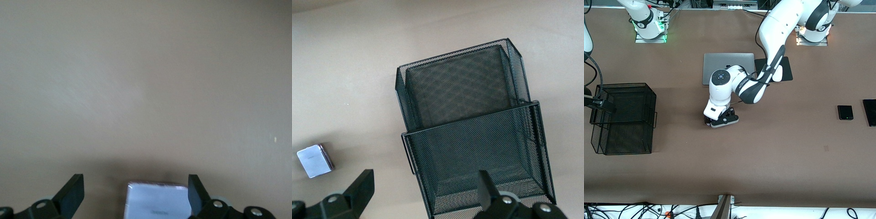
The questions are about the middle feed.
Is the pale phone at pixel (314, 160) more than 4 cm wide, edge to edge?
Yes
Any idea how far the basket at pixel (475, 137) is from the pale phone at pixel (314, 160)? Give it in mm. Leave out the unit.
457
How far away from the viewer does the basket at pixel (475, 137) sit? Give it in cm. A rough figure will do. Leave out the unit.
47
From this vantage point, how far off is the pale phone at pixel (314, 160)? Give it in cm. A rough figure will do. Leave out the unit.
50
